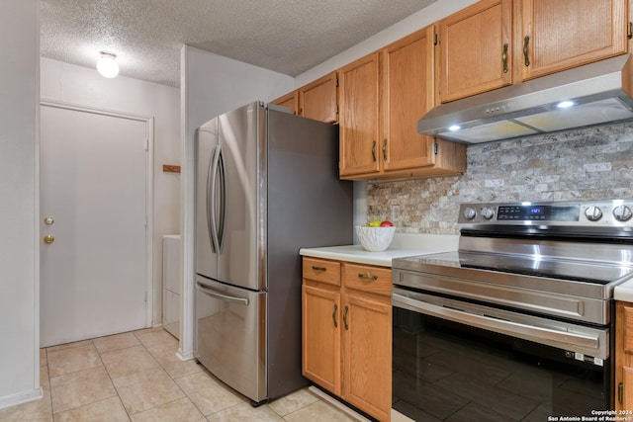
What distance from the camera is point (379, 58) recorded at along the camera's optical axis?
2.21 metres

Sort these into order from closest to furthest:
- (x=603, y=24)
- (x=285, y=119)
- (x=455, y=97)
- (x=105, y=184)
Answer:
(x=603, y=24)
(x=455, y=97)
(x=285, y=119)
(x=105, y=184)

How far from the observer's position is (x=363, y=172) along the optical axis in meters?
2.30

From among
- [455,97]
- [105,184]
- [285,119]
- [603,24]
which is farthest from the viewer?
[105,184]

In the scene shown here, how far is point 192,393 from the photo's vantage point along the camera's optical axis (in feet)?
7.23

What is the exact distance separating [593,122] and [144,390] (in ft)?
9.45

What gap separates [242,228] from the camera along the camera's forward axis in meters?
2.18

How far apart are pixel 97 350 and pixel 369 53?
320 cm

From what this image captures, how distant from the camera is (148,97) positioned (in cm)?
356

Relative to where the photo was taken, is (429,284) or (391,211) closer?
(429,284)

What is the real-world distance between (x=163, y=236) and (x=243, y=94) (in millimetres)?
1637

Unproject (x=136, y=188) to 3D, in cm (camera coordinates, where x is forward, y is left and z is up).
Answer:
(345, 177, 22)

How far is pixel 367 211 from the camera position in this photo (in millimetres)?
2672

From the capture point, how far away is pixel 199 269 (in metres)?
2.66

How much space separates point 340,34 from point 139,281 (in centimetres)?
291

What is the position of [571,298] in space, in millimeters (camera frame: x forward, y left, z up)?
(1107, -805, -278)

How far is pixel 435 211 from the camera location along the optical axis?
2232mm

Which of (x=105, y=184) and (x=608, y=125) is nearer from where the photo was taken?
(x=608, y=125)

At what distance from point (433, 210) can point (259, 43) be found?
6.13ft

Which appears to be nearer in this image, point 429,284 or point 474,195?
point 429,284

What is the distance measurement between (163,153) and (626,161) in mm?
3626

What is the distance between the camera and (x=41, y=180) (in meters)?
3.00

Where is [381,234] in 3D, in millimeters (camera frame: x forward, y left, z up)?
(2143, -396, -145)
